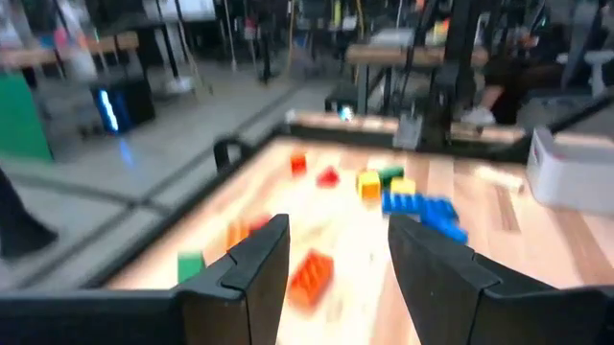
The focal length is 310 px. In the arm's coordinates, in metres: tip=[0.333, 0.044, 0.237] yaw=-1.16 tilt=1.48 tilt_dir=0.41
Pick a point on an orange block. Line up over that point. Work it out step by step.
Orange block: at (312, 277)
Where the gripper would land: below the picture
Gap right in the picture ~ -0.011 m
Gap up in the picture ~ 0.182 m
Picture right, in the arm's axes = (cos(yaw), sin(yaw)) = (cos(-1.16), sin(-1.16)) = (0.399, -0.917)
Picture up, in the arm's axes = (-sin(yaw), cos(yaw)) = (0.917, 0.399)
Move = gap right * picture right + gap up * picture up = -0.011 * (0.399, -0.917) + 0.182 * (0.917, 0.399) = (0.163, 0.083) m
Goal = tip + move = (0.333, 0.044) + (0.163, 0.083) = (0.496, 0.127) m
Distance to move = sqrt(0.163**2 + 0.083**2) = 0.183 m
Already lined up (within 0.02 m)? 0.183 >= 0.02, so no
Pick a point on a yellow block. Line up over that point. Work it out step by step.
Yellow block: at (401, 185)
Where the gripper would land: below the picture
Gap right in the picture ~ 0.138 m
Gap up in the picture ~ 0.373 m
Picture right, in the arm's axes = (cos(yaw), sin(yaw)) = (cos(-1.16), sin(-1.16)) = (0.399, -0.917)
Picture up, in the arm's axes = (-sin(yaw), cos(yaw)) = (0.917, 0.399)
Move = gap right * picture right + gap up * picture up = 0.138 * (0.399, -0.917) + 0.373 * (0.917, 0.399) = (0.397, 0.022) m
Goal = tip + move = (0.333, 0.044) + (0.397, 0.022) = (0.730, 0.066) m
Distance to move = sqrt(0.397**2 + 0.022**2) = 0.398 m
Already lined up (within 0.02 m)? 0.398 >= 0.02, so no
